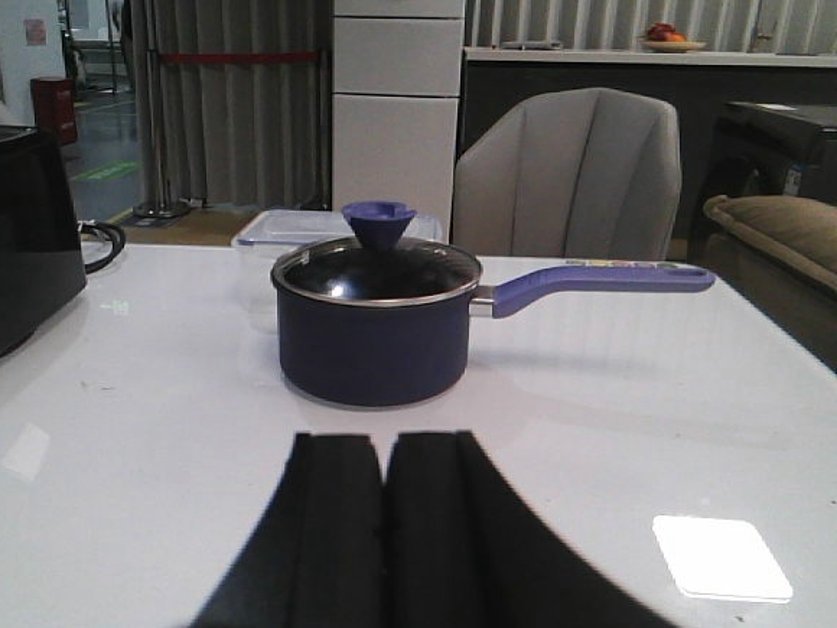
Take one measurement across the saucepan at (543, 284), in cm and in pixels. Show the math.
Actual size ≈ 34.2 cm
Endpoints: (278, 314), (698, 267)
Size in the image = √((698 - 278)² + (314 - 267)²) = 423 px
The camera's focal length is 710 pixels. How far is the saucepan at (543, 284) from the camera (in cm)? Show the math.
Depth = focal length · actual size / size in the image = 710 · 34.2 / 423 = 57.4 cm
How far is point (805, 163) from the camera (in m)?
1.72
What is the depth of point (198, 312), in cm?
76.7
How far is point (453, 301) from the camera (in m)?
0.56
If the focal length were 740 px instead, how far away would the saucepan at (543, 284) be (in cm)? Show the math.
Depth = focal length · actual size / size in the image = 740 · 34.2 / 423 = 59.8 cm
